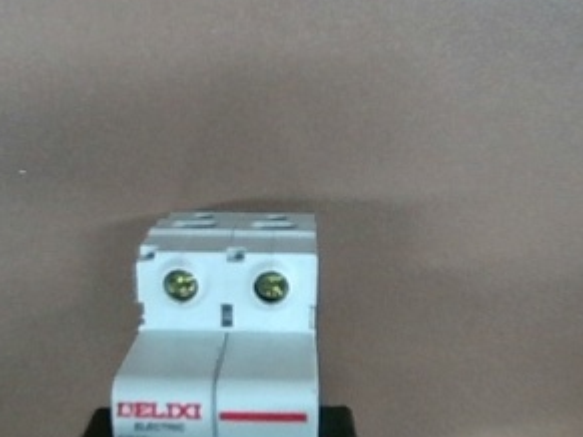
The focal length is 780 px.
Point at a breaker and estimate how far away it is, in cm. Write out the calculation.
Pixel: (215, 397)
Edge pixels: (113, 422), (317, 422)
Span in the image = 317 - 113 = 204 px
Actual span: about 3.5 cm
Depth = focal length * actual span / span in the image = 780 * 3.5 / 204 = 13.4 cm
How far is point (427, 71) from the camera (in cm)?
18.4
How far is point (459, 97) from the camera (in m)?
0.185
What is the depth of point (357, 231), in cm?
19.2
